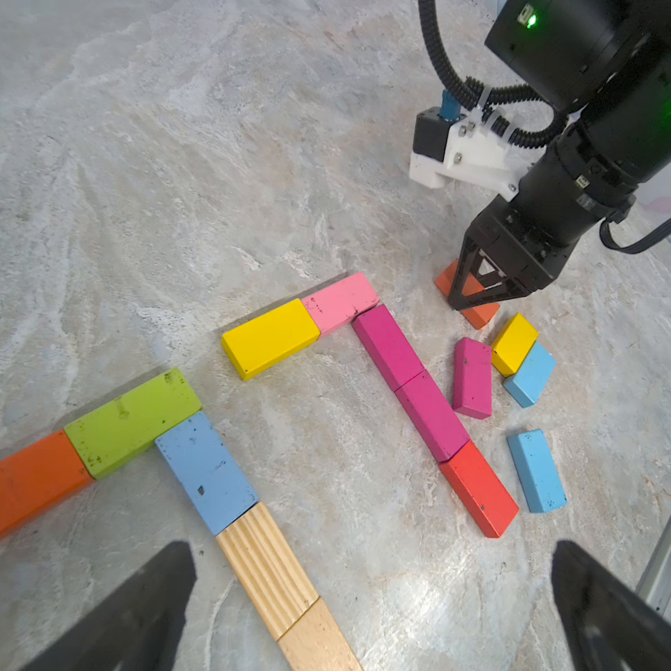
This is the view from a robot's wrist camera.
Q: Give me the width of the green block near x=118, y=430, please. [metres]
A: 0.030
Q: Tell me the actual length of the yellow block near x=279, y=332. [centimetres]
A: 5.8
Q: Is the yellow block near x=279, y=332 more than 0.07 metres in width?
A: No
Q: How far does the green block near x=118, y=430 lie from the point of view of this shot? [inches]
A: 7.8
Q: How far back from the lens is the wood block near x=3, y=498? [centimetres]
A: 17.2
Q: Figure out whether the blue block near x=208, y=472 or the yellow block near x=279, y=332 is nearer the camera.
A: blue block
